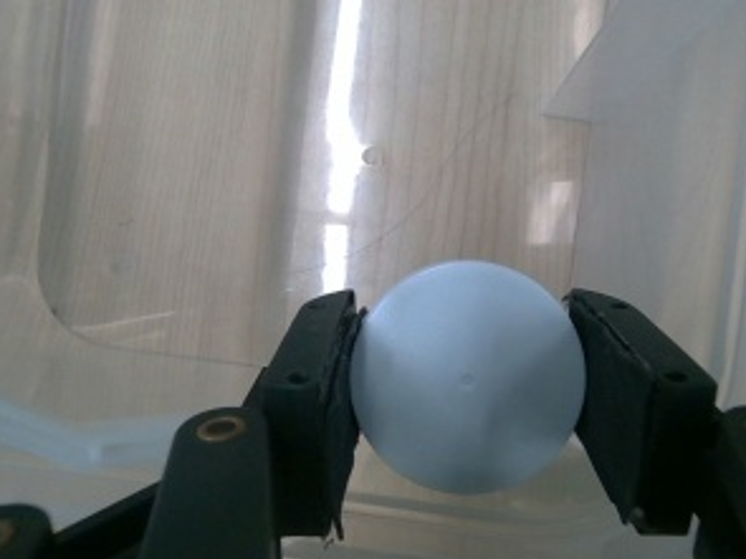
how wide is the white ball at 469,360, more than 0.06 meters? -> No.
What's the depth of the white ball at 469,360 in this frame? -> 0.084 meters.
